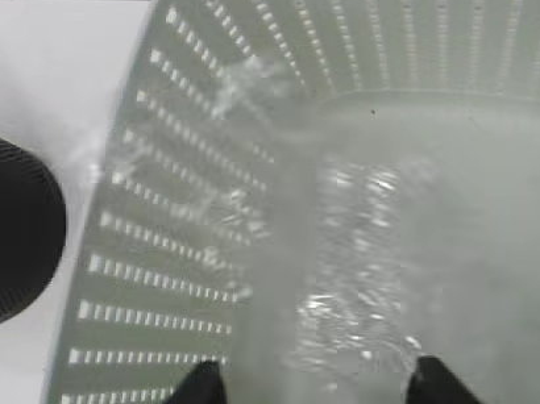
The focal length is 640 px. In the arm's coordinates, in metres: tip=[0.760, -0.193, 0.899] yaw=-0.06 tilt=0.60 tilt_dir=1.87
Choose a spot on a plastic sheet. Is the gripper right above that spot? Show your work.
Plastic sheet: at (348, 292)
Where the gripper would land: (377, 354)
Error right in the image ≈ -0.010 m
Error up in the image ≈ 0.021 m
Image right, in the arm's axes = (cos(yaw), sin(yaw)) = (cos(-0.06), sin(-0.06)) = (0.998, -0.060)
Image up, in the arm's axes = (-sin(yaw), cos(yaw)) = (0.060, 0.998)
Move = error right × image right + error up × image up = -0.010 × (0.998, -0.060) + 0.021 × (0.060, 0.998) = (-0.009, 0.022) m
New position = tip + move = (0.760, -0.193) + (-0.009, 0.022) = (0.751, -0.171) m
Distance to move = √((-0.009)² + 0.022²) = 0.024 m
Lined up (within 0.02 m)? 0.024 ≥ 0.02, so no
